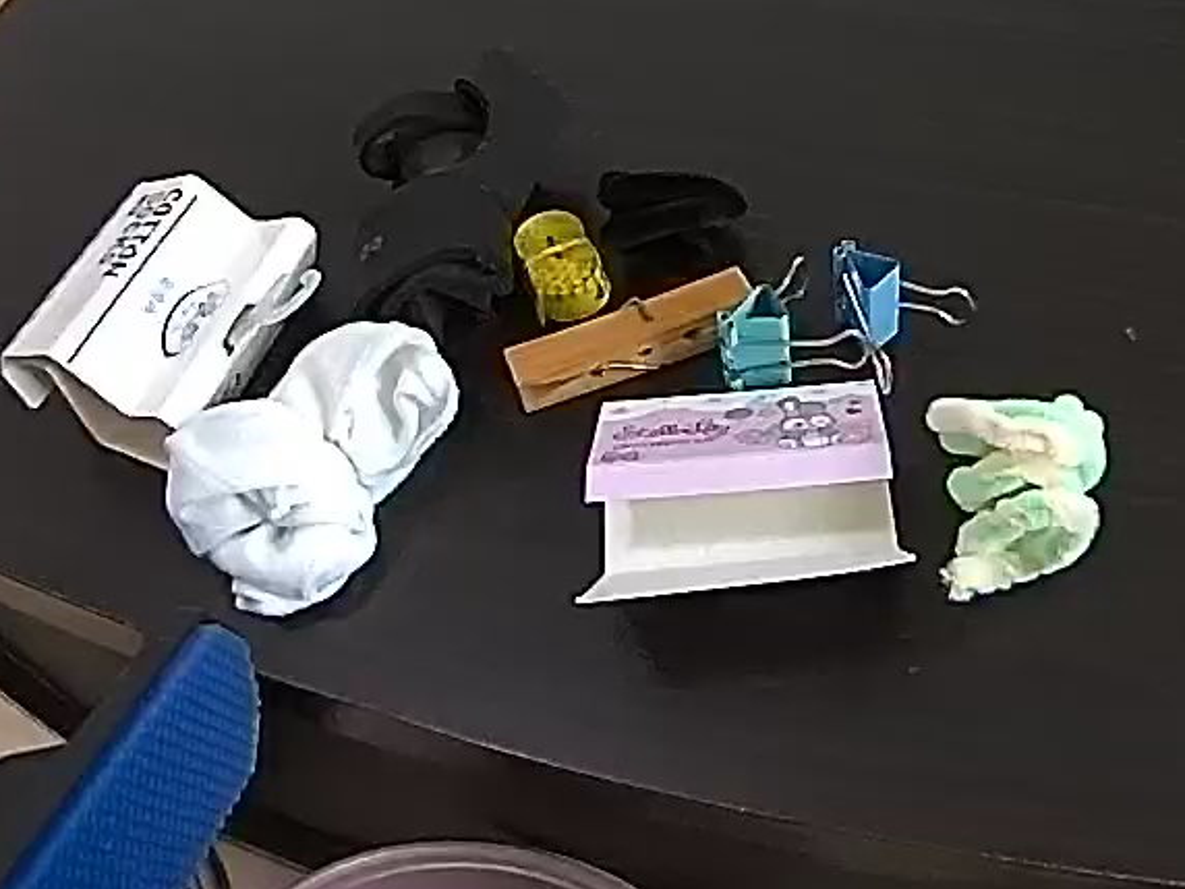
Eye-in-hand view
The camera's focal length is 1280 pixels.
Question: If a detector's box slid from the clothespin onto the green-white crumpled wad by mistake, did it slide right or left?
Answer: right

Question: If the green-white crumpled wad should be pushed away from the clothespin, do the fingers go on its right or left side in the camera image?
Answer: left

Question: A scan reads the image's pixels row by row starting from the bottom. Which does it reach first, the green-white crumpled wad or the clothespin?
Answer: the green-white crumpled wad

